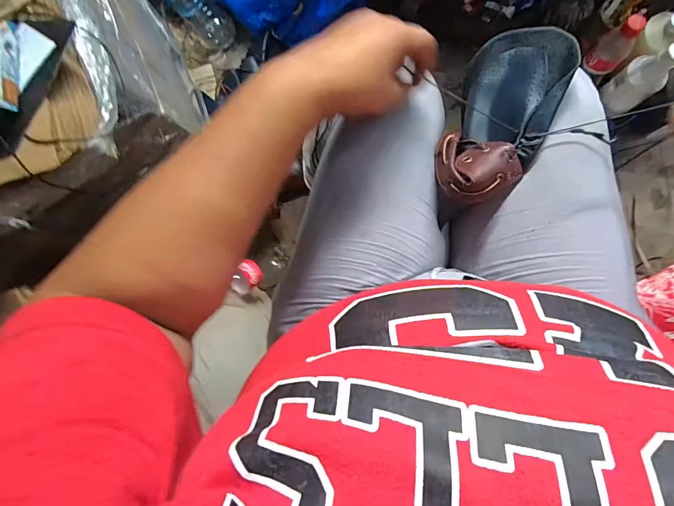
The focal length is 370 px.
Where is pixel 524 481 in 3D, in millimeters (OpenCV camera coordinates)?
(63, 75, 123)

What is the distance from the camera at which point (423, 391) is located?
0.15 meters

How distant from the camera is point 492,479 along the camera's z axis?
124 millimetres

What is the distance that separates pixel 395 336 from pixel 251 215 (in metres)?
0.12

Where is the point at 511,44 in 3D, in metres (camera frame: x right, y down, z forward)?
(0.164, -0.195, 0.326)

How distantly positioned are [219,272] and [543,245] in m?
0.26

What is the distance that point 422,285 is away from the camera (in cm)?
24.8

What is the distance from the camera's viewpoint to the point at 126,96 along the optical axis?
1.433 feet

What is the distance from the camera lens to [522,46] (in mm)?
316

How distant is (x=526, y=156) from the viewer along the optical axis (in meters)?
0.30

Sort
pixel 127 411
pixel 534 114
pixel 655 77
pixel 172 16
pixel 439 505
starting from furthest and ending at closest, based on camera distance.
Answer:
pixel 172 16
pixel 655 77
pixel 534 114
pixel 127 411
pixel 439 505

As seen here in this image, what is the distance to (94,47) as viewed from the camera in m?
0.42

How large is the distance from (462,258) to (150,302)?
0.27 m

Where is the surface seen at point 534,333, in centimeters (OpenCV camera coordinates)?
(10.8, 4.3, 19.7)

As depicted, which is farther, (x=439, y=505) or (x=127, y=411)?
(x=127, y=411)

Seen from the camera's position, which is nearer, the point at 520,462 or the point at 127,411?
the point at 520,462

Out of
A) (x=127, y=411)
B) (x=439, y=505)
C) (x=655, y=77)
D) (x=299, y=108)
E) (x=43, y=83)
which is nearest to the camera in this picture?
(x=439, y=505)

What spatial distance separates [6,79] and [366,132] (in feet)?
1.12

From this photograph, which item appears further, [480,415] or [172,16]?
[172,16]

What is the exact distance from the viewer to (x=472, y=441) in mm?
133

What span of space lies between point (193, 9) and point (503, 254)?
0.87 metres

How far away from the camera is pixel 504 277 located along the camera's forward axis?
321mm

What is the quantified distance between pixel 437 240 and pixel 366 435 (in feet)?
0.82
